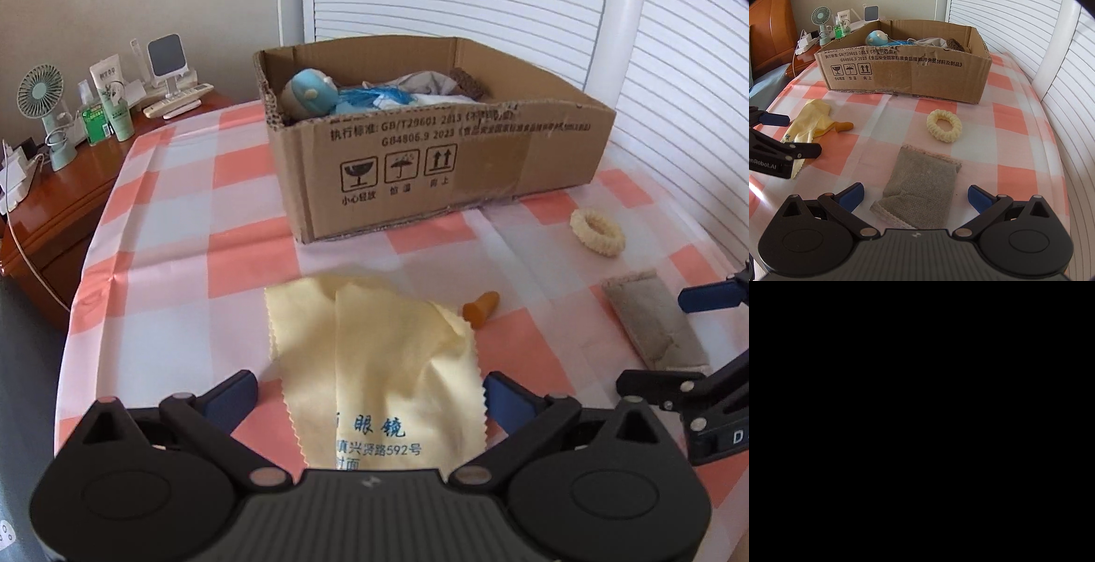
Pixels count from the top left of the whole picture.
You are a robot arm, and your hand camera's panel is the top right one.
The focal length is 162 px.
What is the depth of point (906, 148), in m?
0.171
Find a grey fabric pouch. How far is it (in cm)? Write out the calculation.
Location: (922, 190)
Opposite edges: (888, 182), (951, 201)
Span in pixels = sqrt((951 - 888)^2 + (201 - 182)^2) = 66 px
Actual span: about 6.2 cm
Depth = focal length * actual span / span in pixels = 162 * 6.2 / 66 = 15.2 cm
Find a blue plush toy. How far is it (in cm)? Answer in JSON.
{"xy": [876, 37], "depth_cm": 26.6}
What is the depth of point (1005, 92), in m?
0.252
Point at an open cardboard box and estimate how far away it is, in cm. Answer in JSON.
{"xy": [904, 75], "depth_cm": 20.0}
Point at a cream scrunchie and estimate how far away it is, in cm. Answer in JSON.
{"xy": [945, 128], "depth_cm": 19.5}
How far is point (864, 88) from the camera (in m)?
0.227
